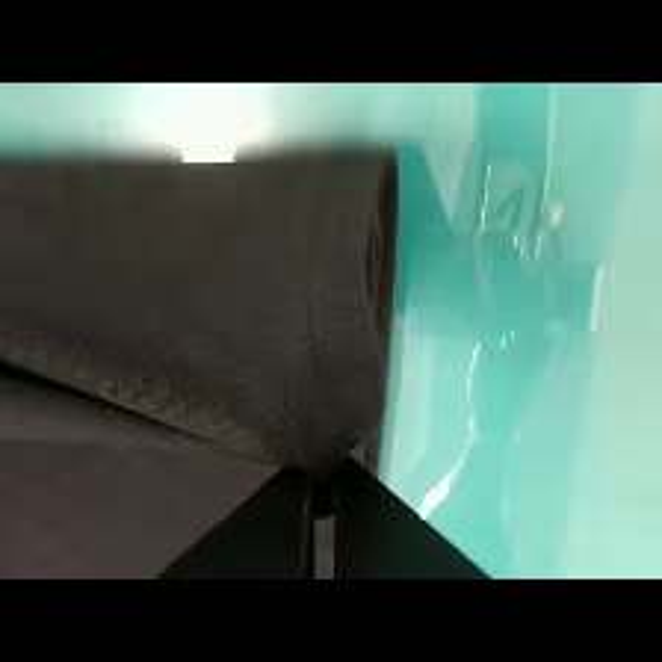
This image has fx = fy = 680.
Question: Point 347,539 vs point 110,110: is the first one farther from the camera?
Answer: nope

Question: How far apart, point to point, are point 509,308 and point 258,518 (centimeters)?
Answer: about 14.6 cm

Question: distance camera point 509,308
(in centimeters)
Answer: about 23.6 cm

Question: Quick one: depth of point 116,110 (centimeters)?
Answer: about 24.4 cm

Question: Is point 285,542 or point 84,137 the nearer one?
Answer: point 285,542

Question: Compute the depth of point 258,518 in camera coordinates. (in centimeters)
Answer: about 12.6 cm

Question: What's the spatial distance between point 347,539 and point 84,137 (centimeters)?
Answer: about 18.6 cm

